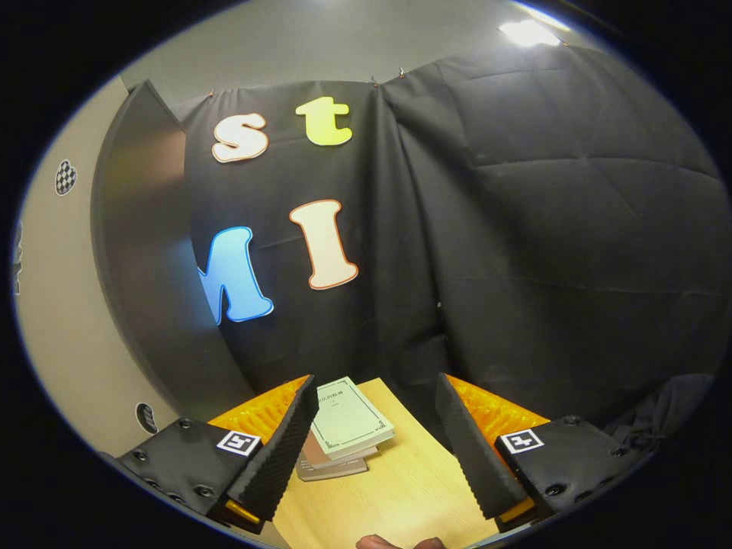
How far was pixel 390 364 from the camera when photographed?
2.839ft

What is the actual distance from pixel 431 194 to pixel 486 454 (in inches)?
31.33

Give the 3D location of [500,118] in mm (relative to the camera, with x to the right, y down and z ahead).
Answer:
(382, -521, 488)

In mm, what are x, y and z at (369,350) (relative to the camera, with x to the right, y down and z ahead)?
(11, 308, 835)

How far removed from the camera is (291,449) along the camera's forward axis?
81mm

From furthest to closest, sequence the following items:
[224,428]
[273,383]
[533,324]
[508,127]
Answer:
[273,383] > [533,324] > [508,127] > [224,428]

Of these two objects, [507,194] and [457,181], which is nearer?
[507,194]

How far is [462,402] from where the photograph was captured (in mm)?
99

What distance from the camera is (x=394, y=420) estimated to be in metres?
0.57

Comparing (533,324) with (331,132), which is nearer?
(533,324)

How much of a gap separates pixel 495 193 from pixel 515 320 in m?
0.43

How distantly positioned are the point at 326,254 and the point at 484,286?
504mm

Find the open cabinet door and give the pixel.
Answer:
[138,252]

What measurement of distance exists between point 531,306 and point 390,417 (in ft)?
1.81

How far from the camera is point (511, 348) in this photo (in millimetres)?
651

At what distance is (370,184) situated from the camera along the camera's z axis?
78.7 centimetres

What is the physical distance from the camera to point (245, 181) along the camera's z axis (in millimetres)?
639

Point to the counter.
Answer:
(390, 496)

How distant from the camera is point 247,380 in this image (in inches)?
26.29
